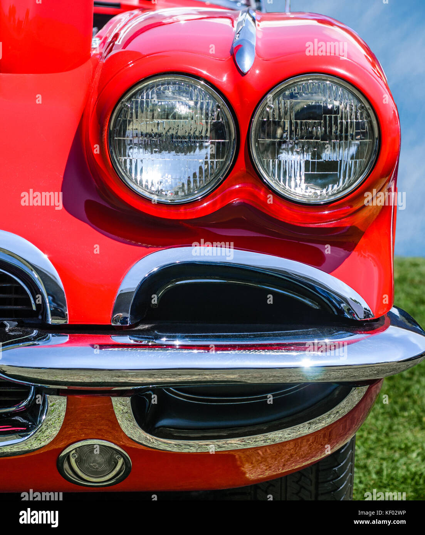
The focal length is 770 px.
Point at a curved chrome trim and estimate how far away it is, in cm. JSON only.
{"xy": [240, 259], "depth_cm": 86.9}
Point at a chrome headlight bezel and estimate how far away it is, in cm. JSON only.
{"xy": [283, 87], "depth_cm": 83.2}
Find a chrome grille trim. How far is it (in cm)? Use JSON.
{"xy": [237, 442], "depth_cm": 90.5}
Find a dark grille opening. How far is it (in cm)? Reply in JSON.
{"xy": [231, 298], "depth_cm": 94.2}
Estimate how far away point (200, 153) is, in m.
0.85
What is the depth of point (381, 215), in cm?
90.5
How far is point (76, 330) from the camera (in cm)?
85.8
